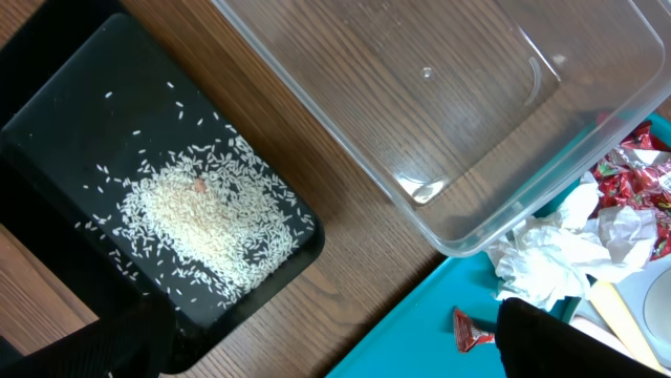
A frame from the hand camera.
Prompt: Estimate the distance between the camera and the surface at (x=649, y=353).
Options: 289 mm | 596 mm
Response: 289 mm

Prompt: Is the surface at (x=507, y=268) or the surface at (x=552, y=155) the nearer one?
Options: the surface at (x=552, y=155) | the surface at (x=507, y=268)
Response: the surface at (x=507, y=268)

Prompt: The surface at (x=350, y=59) is how far from the surface at (x=212, y=313)?
Options: 44 mm | 255 mm | 142 mm | 79 mm
Response: 255 mm

Prompt: Please compute the straight-line distance between the surface at (x=649, y=353) and the surface at (x=105, y=203).
Options: 487 mm | 239 mm
Response: 487 mm

Prompt: Camera distance of the surface at (x=350, y=59)?
Options: 57 mm | 97 mm | 282 mm | 165 mm
Response: 282 mm

Prompt: Next, the distance between the surface at (x=650, y=192) and the surface at (x=552, y=155).
Options: 367 mm | 72 mm | 213 mm | 124 mm
Response: 72 mm

